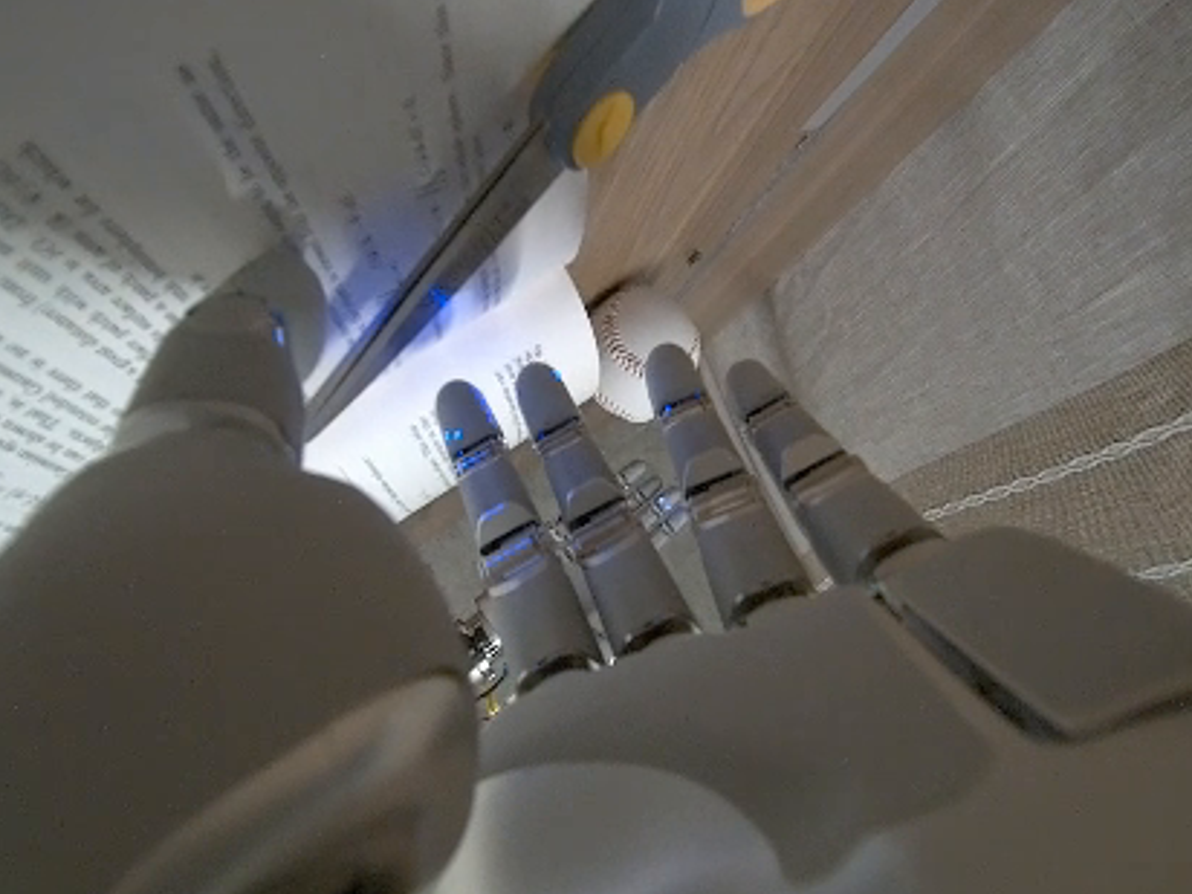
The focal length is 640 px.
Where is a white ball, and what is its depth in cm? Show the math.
Position in the image: (637, 322)
Endpoints: (593, 398), (674, 301)
Span in pixels = sqrt((674 - 593)**2 + (398 - 301)**2) = 126 px
True span ~ 7.1 cm
Distance from the camera = focal length * true span / span in pixels = 640 * 7.1 / 126 = 36.1 cm
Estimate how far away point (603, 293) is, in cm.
36.9
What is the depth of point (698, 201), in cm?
32.7
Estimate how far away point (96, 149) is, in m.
0.09
